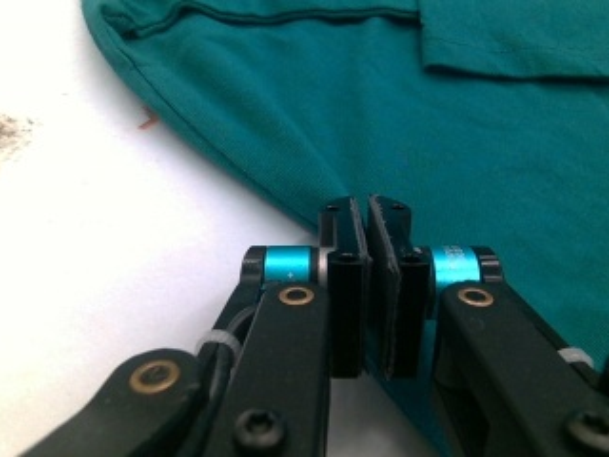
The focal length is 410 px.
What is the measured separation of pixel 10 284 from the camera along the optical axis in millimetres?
111

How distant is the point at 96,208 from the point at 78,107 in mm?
44

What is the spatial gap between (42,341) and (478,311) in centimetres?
10.1

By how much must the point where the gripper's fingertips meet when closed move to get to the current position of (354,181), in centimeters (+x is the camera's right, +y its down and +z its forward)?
(-0.1, -2.1, 0.3)

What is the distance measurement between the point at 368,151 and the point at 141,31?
9.4 cm

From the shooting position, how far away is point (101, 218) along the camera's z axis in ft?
0.399

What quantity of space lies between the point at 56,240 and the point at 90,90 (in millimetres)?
60

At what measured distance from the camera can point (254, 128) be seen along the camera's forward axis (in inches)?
4.83

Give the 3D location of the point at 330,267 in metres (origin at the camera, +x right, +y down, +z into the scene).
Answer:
(0.005, 0.007, 0.077)

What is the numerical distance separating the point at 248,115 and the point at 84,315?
0.070 metres

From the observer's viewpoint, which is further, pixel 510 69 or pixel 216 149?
pixel 510 69

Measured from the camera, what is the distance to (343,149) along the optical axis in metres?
0.123

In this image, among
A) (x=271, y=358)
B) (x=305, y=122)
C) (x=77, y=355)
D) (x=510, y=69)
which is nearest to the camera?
(x=271, y=358)

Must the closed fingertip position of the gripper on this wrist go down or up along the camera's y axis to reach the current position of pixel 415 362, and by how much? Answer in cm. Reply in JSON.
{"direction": "down", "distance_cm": 1.9}

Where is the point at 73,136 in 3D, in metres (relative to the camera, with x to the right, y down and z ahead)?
(-0.075, -0.030, 0.137)

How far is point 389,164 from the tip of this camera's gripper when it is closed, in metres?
0.029

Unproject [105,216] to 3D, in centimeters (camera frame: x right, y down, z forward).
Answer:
(-5.7, -0.4, 12.2)

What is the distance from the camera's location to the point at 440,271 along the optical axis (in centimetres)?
8.0

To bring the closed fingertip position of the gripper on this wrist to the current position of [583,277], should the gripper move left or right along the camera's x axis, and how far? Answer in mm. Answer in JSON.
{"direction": "right", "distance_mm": 54}

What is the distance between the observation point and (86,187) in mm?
127

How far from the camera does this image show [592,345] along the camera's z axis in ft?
0.299

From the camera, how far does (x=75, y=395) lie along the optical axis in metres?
0.098

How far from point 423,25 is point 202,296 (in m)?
0.132

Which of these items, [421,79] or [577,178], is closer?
[577,178]

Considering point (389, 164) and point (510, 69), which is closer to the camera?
point (389, 164)

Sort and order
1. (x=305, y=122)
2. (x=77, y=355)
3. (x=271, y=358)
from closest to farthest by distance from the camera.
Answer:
(x=271, y=358) → (x=77, y=355) → (x=305, y=122)

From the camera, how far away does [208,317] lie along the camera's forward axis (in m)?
0.107
